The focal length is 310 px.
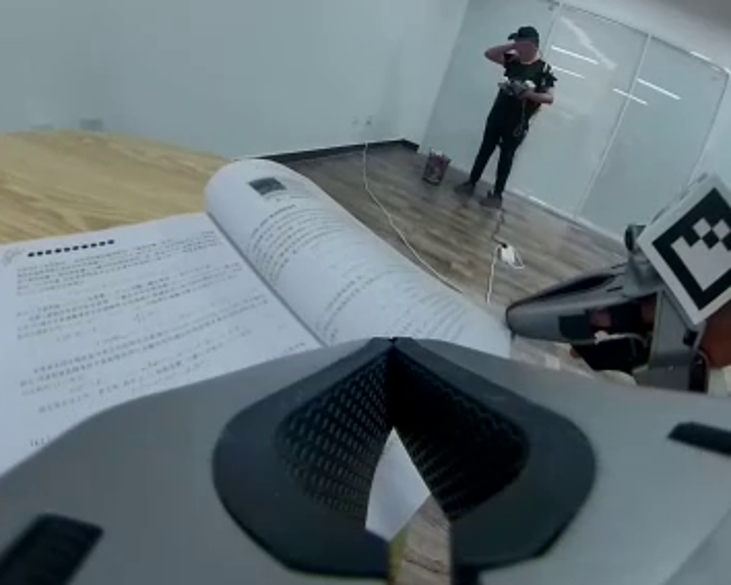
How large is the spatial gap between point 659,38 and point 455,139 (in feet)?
8.811

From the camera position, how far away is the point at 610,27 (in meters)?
1.917

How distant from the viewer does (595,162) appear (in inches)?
107.56

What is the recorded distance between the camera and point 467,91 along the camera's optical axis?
3.020m

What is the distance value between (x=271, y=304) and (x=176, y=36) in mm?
1606

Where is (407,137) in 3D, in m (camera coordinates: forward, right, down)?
(3.542, 0.527, -1.919)

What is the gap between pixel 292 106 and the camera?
185.7cm

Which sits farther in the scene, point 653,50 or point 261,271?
point 653,50

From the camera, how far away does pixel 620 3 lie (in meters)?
1.707

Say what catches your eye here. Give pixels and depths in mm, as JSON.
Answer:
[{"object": "open book", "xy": [184, 292], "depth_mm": 186}]

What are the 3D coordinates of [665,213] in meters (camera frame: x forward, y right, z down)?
(0.135, 0.176, -0.033)

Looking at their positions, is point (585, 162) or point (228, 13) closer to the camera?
point (228, 13)

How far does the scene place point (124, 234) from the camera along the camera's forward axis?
0.201 m

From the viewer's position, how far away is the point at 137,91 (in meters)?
1.052

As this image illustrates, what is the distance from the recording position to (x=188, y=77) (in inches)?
47.07

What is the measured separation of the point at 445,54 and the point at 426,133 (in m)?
1.031

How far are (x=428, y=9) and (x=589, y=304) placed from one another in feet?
11.534

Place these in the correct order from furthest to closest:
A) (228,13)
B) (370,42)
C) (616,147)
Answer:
(616,147)
(370,42)
(228,13)
